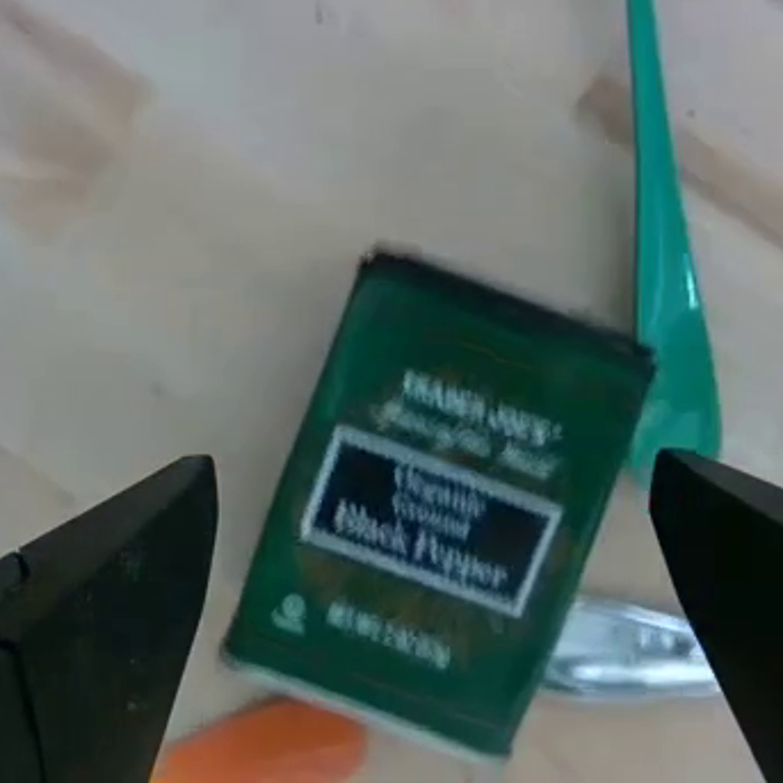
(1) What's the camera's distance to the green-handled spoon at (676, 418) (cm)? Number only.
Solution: 15.7
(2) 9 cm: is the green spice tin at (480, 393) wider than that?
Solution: No
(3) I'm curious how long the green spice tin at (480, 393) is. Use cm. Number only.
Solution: 8.2
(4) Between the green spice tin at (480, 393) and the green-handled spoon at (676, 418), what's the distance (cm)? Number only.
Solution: 5.1
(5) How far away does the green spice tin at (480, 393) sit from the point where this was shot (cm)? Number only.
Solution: 13.3
